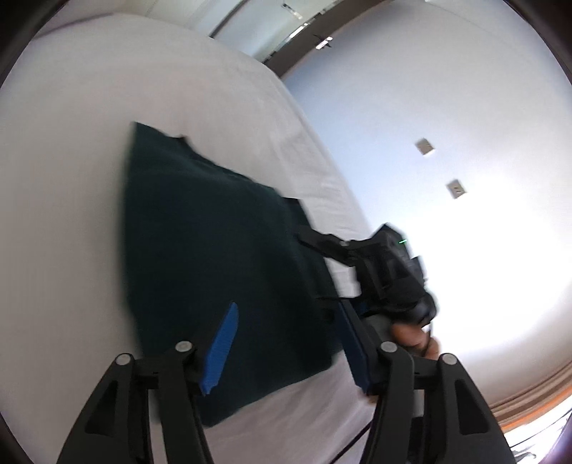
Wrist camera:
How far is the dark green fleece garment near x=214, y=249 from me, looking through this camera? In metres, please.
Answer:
0.207 m.
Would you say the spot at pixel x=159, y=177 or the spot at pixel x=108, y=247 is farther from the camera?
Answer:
The spot at pixel x=159, y=177.
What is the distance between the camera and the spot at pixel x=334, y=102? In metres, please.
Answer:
1.480 m.
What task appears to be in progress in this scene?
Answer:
Folding a garment
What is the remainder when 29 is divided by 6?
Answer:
Five
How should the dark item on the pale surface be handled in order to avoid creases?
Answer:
Grip the edges gently and smooth it flat
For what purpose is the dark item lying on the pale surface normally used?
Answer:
Wearing as clothing
